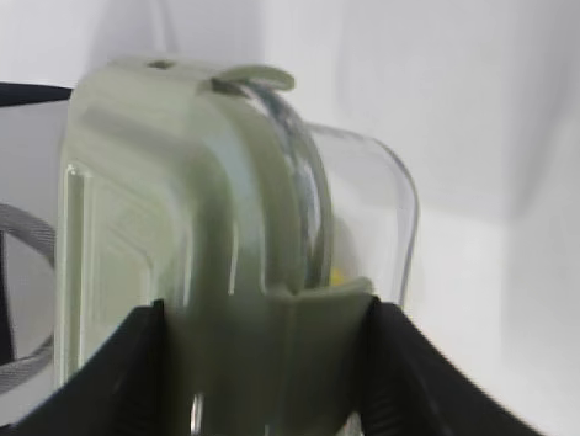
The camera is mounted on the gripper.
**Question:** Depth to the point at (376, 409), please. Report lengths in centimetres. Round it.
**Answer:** ~10cm

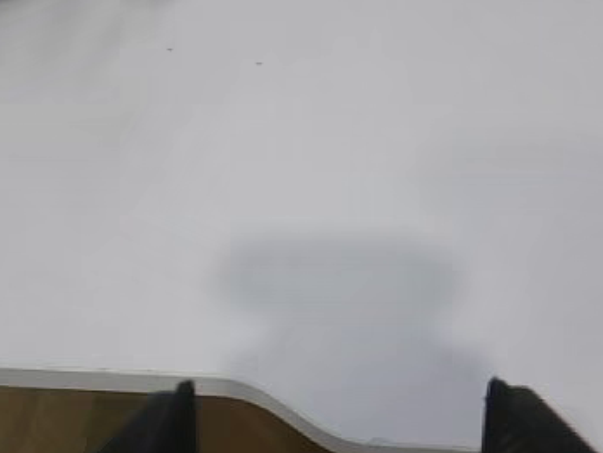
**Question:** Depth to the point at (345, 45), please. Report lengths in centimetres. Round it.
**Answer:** ~45cm

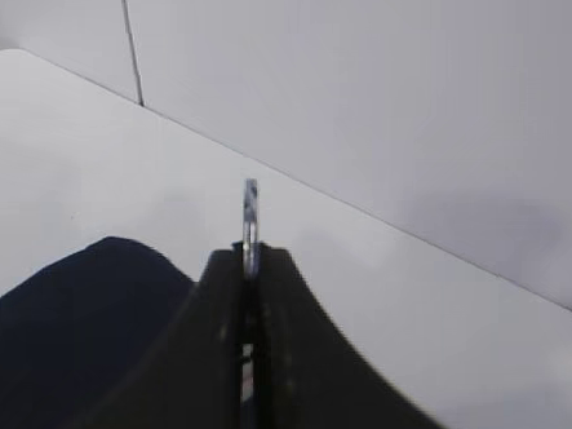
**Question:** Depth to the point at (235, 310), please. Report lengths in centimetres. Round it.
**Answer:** ~9cm

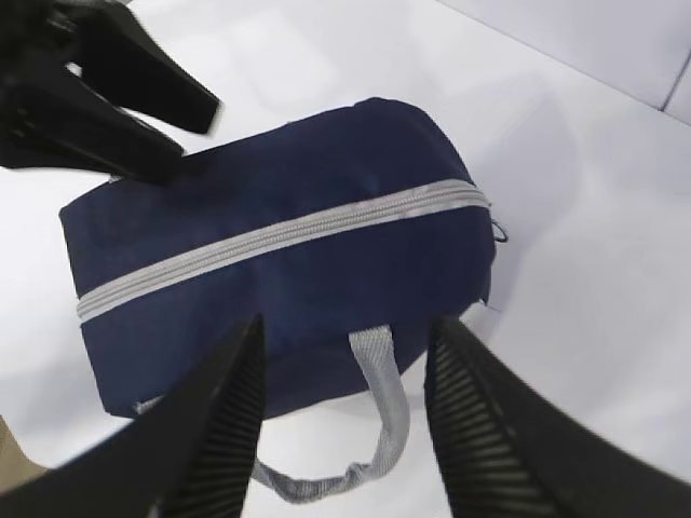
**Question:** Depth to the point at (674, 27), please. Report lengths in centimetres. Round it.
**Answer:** ~40cm

